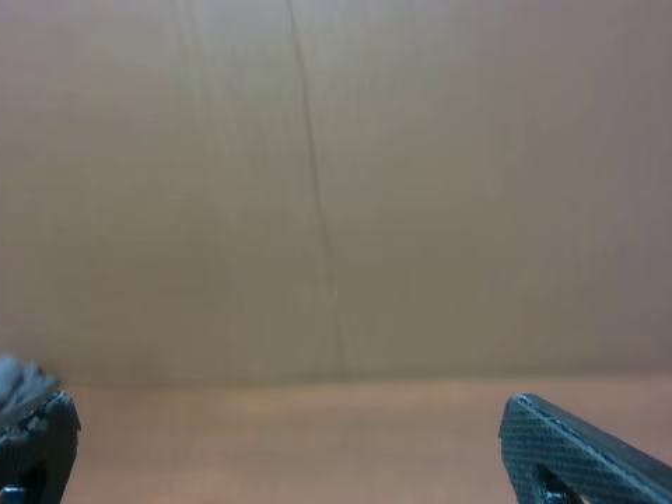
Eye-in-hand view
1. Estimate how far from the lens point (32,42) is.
The depth is 0.598 metres.
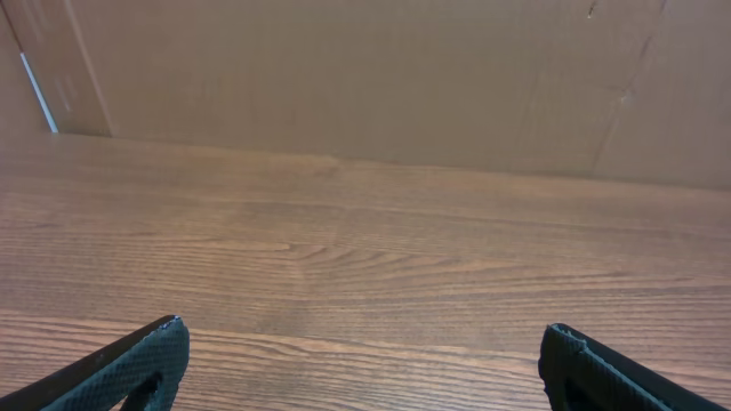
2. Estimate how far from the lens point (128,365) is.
The depth is 0.072 metres.
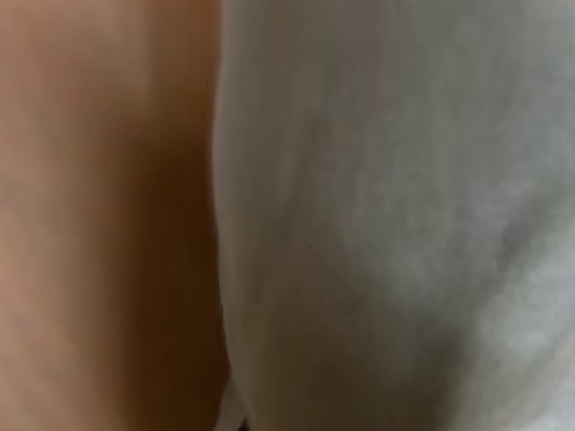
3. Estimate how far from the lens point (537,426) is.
The depth is 0.159 metres.
